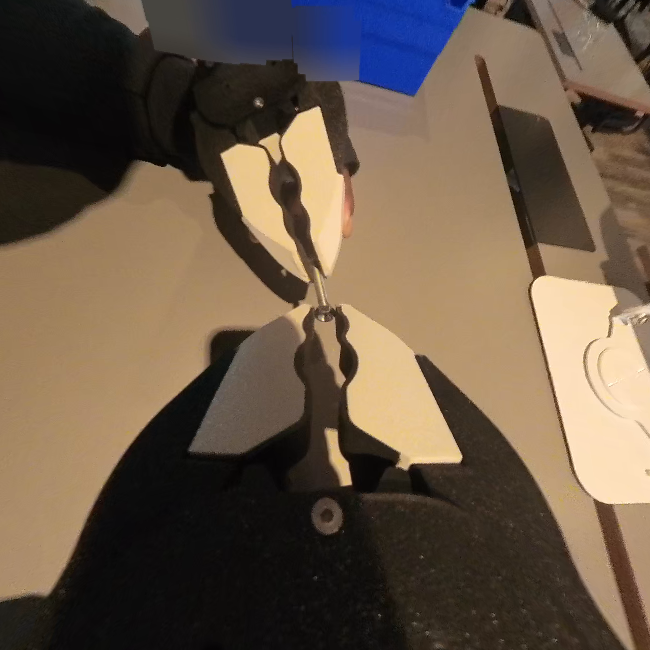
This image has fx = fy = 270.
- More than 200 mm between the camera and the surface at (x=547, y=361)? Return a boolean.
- true
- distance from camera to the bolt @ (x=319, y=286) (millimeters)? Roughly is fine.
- 153 mm
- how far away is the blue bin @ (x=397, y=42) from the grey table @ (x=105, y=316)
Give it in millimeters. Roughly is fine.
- 428 mm
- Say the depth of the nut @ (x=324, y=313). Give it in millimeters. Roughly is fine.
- 147 mm
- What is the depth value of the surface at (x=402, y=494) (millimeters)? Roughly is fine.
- 52 mm
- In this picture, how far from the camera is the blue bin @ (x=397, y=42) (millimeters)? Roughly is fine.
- 321 mm
